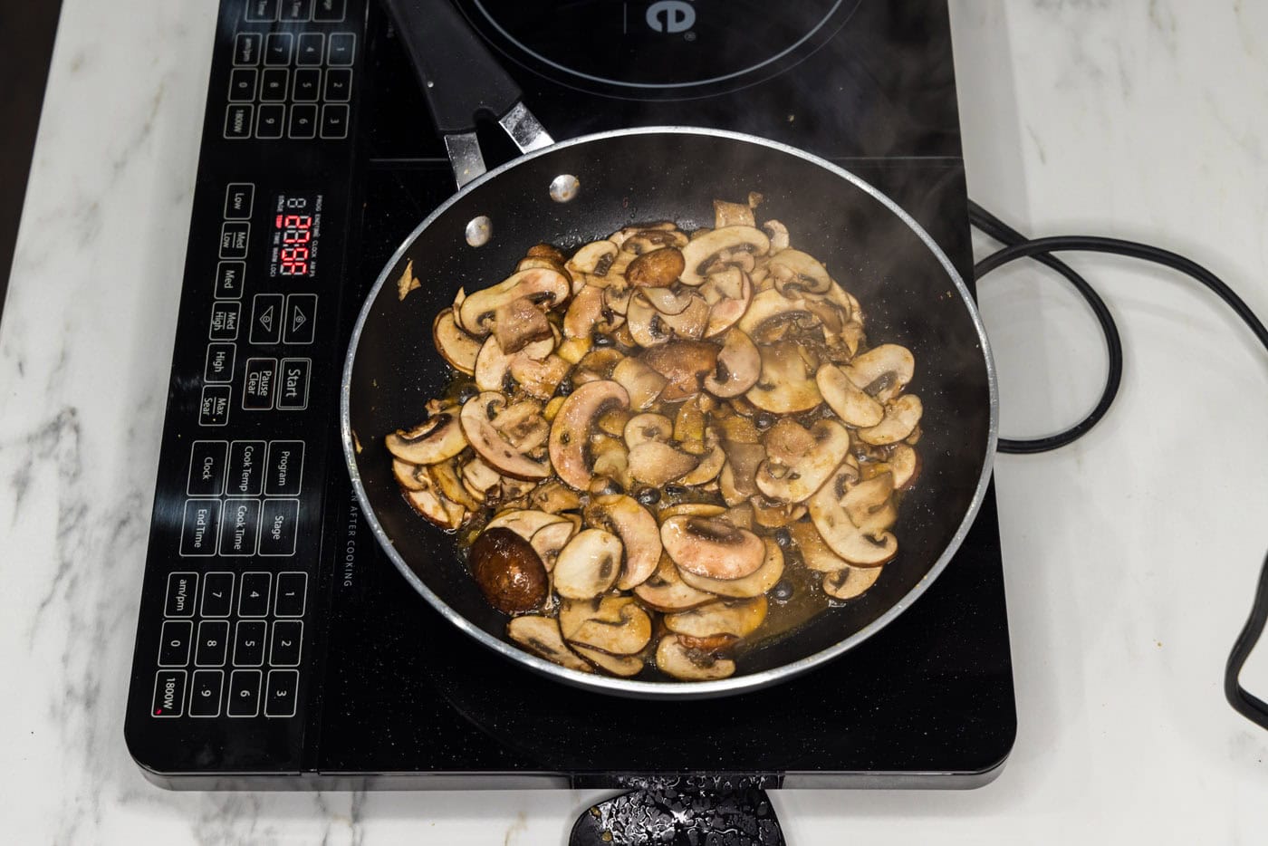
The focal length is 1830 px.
the pan rim, width
I need it in m.
Around 0.246 m.
real length of the sliced mushroom at pixel (581,429)? I need it in m.
Around 0.046 m.
Estimate the distance between the camera and the digital display. I need it in m.
Around 0.812 m.
Estimate the true distance between the pan rim at pixel (629,684) and the sliced mushroom at pixel (581,429). I need it in m.
Around 0.139 m.
